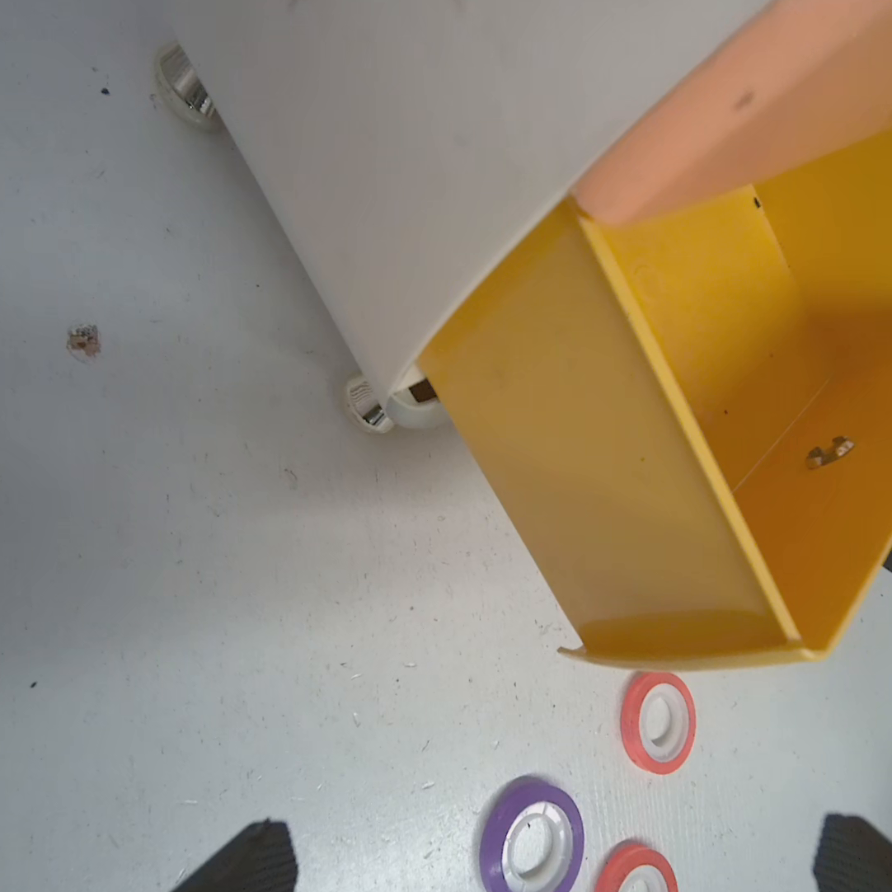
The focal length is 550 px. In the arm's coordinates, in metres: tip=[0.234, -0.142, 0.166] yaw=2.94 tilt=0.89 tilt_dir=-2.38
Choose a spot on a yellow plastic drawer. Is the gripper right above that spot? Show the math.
Yellow plastic drawer: pixel (647, 368)
Where the gripper would land: (303, 729)
Gap right in the image ~ 0.011 m
Gap up in the image ~ 0.074 m
Image right, in the arm's axes = (cos(yaw), sin(yaw)) = (cos(2.94), sin(2.94)) = (-0.980, 0.200)
Image up, in the arm's axes = (-sin(yaw), cos(yaw)) = (-0.200, -0.980)
Move = gap right * image right + gap up * image up = 0.011 * (-0.980, 0.200) + 0.074 * (-0.200, -0.980) = (-0.026, -0.070) m
Goal = tip + move = (0.234, -0.142) + (-0.026, -0.070) = (0.208, -0.212) m
Length of the move = sqrt((-0.026)**2 + (-0.070)**2) = 0.075 m
Lined up (within 0.02 m)? 0.075 >= 0.02, so no
